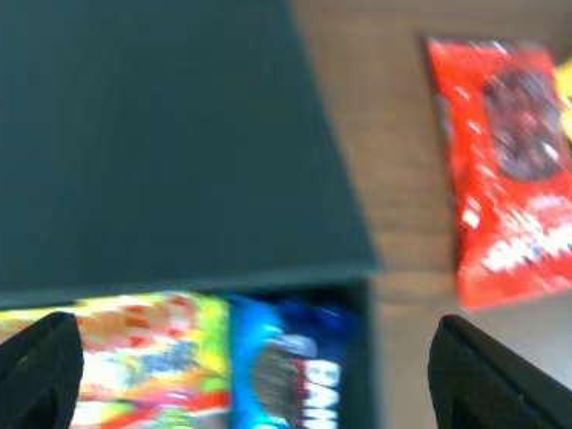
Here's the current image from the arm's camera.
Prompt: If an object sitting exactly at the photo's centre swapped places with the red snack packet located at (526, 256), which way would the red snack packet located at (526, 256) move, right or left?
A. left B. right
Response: A.

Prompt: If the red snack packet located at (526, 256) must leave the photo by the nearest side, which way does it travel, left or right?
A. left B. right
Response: B.

